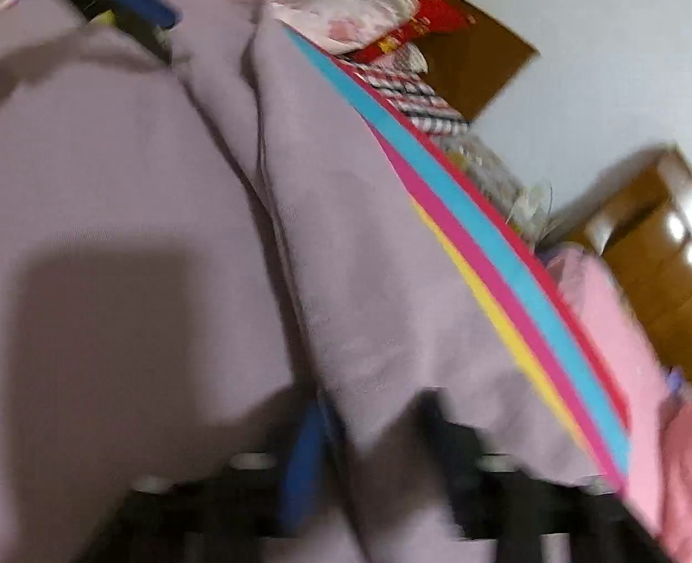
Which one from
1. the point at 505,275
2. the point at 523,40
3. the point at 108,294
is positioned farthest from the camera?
the point at 523,40

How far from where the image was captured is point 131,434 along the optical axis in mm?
85

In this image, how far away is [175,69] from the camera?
0.623ft

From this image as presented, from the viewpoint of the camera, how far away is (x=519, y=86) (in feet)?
3.539

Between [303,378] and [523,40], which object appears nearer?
[303,378]

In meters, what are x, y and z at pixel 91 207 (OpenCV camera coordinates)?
(-0.113, -0.036, 0.118)

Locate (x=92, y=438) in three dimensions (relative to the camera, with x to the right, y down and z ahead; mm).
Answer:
(-81, 46, 77)

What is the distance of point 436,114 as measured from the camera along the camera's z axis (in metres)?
1.058

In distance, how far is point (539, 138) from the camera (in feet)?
3.675

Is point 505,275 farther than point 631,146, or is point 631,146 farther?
point 631,146

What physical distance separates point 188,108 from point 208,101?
0.60 inches

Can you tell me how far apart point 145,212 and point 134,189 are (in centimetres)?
1.7

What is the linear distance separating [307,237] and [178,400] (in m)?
0.076

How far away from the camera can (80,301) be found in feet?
0.321

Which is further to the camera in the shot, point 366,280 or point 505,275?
point 505,275

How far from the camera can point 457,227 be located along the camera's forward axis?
27.1 cm

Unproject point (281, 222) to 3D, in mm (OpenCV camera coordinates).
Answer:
(-26, -24, 136)

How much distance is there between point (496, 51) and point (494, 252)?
126.7 centimetres

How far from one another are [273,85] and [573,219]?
136.6 cm

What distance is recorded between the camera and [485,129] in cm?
125.0

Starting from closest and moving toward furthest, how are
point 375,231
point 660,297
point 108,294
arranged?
point 108,294, point 375,231, point 660,297

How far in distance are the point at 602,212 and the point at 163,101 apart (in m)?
1.323

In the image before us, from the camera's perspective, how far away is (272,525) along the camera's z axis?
0.059 meters
